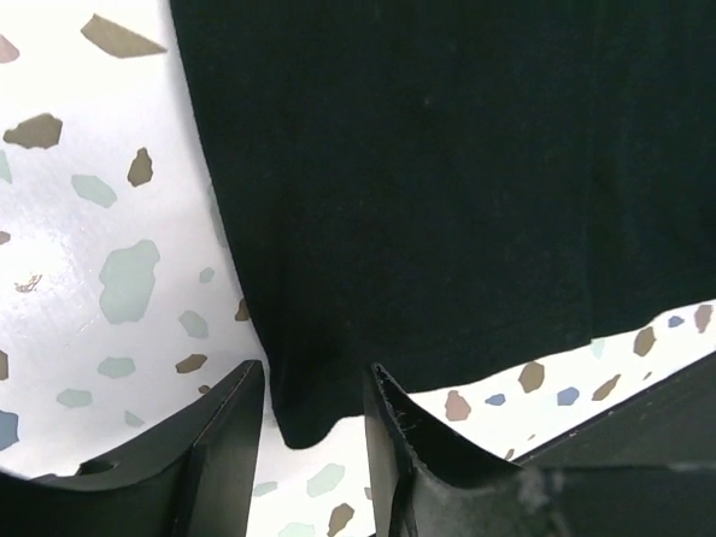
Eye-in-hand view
find the forward offset of the black cloth at pixel (465,189) from the fingertips along the gripper's pointing direction -> The approach-axis offset between the TCP and the black cloth at pixel (465,189) is 5.4 centimetres.
L/R offset to the black cloth at pixel (465,189) from the tips? -> In the left-right direction, the black cloth at pixel (465,189) is displaced from the claw by 5.3 centimetres right.
